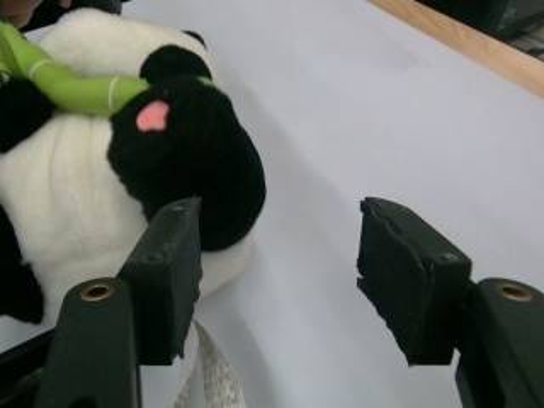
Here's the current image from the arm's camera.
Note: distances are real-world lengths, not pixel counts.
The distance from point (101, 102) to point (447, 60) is thirty-two centimetres.
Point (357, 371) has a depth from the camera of nineteen centimetres.
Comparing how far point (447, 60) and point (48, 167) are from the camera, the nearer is point (48, 167).
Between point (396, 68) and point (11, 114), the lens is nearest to point (11, 114).
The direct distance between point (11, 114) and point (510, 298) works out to twenty centimetres.
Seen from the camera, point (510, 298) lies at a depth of seven centimetres.
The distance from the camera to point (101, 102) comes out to sixteen centimetres.
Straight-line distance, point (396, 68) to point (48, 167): thirty centimetres.
